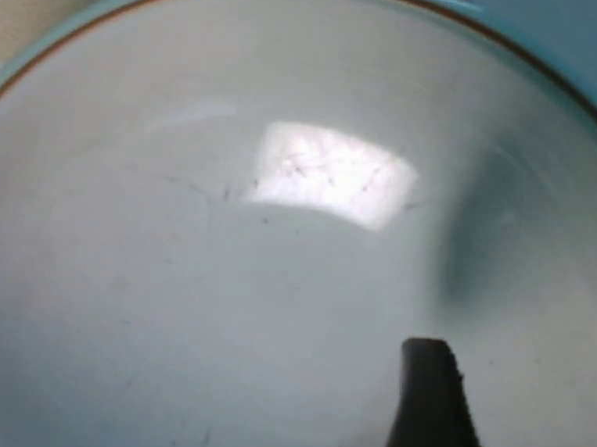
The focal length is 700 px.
camera-to-point at column 387, row 306 distance (cm): 13.7
camera-to-point at column 365, row 275 distance (cm): 13.7
camera-to-point at column 591, row 83 distance (cm): 11.5
camera-to-point at column 358, row 428 distance (cm): 14.0
camera-to-point at column 236, row 414 distance (cm): 14.3
camera-to-point at column 95, row 1 distance (cm): 14.1
